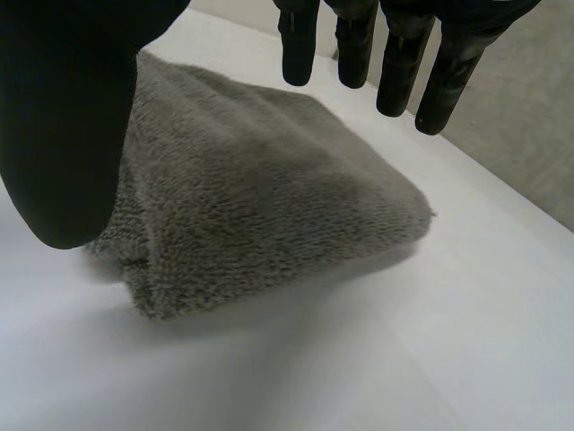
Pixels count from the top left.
From where this photo was taken, how far away is the spot at (196, 390)? [cm] Number only. -> 13.9
What is the distance between the camera and the spot at (495, 89)? [cm] Number only. -> 64.6
Say the depth of the spot at (325, 282). [cm] Number only. -> 21.7
Looking at this photo, is the spot at (425, 294) or the spot at (230, 373) farther from where the picture was taken? -> spot at (425, 294)
How far is the spot at (346, 361) from where the picture was taken? [cm] Number only. -> 17.8
Between the spot at (495, 89) and the spot at (425, 294), what's the distance? [cm] Number only. -> 56.7
